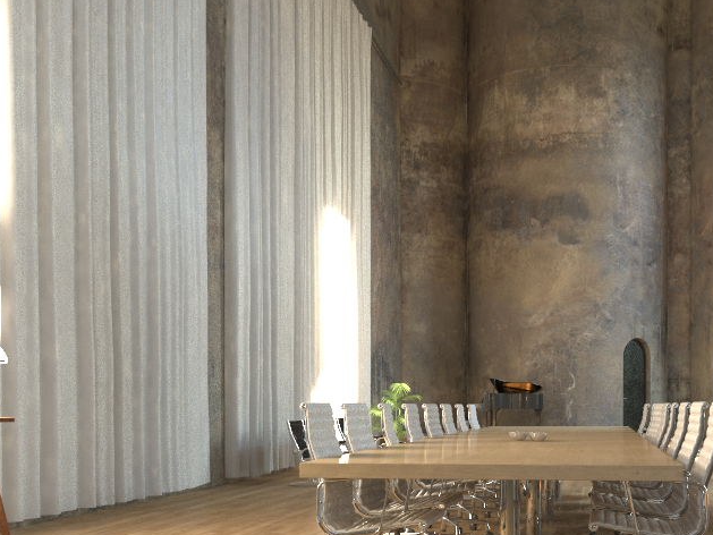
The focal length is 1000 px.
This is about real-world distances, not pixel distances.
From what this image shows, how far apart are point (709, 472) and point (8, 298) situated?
5.86 m

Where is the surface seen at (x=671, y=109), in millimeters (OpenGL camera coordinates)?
(7873, 3921, -25296)

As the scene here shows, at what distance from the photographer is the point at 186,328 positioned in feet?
37.7

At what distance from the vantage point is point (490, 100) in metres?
25.1

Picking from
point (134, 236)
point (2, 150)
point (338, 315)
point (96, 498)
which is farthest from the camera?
point (338, 315)

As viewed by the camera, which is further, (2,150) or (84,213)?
(84,213)

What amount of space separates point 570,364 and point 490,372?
2.11 m

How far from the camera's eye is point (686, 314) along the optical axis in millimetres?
24505

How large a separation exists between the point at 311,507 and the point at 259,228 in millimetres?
5104

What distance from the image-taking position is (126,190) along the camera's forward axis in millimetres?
10240

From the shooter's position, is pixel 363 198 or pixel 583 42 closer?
pixel 363 198

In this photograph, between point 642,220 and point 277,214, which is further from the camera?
point 642,220

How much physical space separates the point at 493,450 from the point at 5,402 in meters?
4.48

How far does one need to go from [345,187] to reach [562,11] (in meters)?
8.69

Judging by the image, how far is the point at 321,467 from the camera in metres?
4.20

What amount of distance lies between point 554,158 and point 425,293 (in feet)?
14.6

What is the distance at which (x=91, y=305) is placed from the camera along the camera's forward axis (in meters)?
9.28

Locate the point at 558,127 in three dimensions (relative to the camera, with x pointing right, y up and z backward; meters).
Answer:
(4.75, 3.25, -23.94)

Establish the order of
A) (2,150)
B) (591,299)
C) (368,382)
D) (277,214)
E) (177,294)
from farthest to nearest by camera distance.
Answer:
(591,299) > (368,382) > (277,214) > (177,294) > (2,150)

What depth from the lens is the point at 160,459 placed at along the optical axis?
10.4 meters

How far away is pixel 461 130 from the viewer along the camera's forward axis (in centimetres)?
2612

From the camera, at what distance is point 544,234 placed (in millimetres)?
23699

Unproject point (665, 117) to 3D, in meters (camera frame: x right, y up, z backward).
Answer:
(7.67, 3.70, -25.08)
